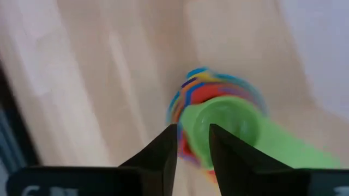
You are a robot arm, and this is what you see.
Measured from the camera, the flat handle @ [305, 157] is 0.192 m away.
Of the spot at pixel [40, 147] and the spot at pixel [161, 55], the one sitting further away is the spot at pixel [40, 147].
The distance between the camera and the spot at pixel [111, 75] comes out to 0.206 m.
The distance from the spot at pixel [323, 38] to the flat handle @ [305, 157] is 0.127 m.
